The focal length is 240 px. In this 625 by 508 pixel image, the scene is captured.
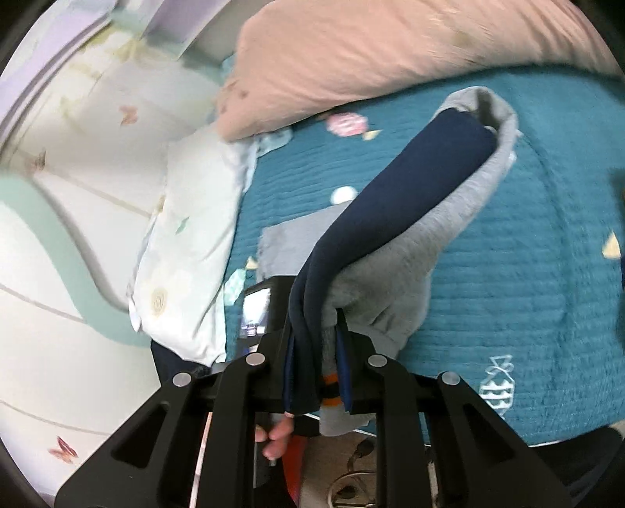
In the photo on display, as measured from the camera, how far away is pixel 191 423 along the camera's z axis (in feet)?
0.169

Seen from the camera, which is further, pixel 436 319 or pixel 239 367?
pixel 436 319

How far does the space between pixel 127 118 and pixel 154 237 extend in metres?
0.462

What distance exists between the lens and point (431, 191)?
0.307 ft

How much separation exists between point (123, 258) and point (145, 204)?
0.670ft

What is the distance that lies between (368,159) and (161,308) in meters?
0.642

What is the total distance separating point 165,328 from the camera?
552mm

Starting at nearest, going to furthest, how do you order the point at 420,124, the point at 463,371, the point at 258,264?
the point at 463,371, the point at 420,124, the point at 258,264

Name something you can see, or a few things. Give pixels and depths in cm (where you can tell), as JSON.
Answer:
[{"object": "pink pillow", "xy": [391, 59], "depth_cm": 31.1}, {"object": "navy sleeve", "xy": [410, 188], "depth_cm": 9.7}, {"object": "white pillow", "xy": [191, 235], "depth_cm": 61.3}, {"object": "teal quilt", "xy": [527, 274]}]

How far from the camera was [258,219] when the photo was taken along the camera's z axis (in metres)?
0.556

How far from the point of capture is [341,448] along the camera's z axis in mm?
630

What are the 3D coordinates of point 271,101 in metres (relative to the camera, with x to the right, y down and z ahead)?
(-0.093, -0.355, 0.470)

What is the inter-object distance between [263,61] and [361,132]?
318mm

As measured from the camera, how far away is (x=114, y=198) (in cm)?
58.4

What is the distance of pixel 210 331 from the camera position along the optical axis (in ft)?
1.675

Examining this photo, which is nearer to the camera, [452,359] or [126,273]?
[452,359]

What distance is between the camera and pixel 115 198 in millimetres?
589

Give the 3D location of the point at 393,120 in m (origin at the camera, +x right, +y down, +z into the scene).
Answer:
(0.156, -0.260, 0.390)
